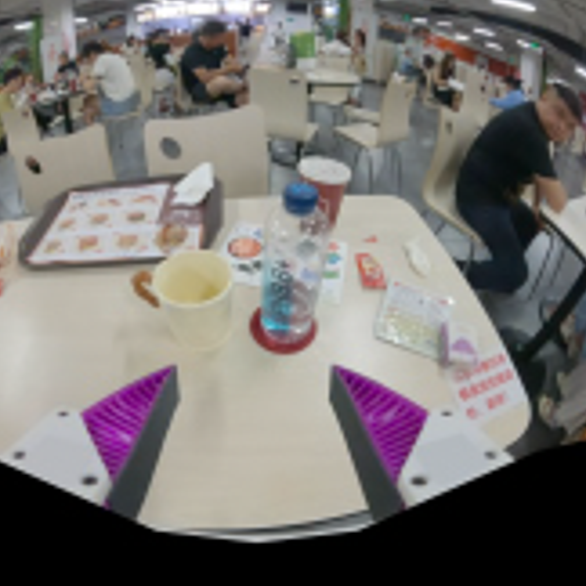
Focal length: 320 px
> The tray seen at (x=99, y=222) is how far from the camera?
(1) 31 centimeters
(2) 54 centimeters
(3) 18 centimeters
2
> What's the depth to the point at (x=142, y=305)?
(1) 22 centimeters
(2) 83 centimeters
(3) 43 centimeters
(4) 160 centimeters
3
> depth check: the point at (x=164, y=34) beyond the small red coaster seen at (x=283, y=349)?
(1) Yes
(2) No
1
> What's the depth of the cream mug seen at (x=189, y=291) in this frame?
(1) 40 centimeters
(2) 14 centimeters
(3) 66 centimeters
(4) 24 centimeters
1
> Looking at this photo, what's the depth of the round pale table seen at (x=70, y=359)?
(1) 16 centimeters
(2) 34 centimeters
2
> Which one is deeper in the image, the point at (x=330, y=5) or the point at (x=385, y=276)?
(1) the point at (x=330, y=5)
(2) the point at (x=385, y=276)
1
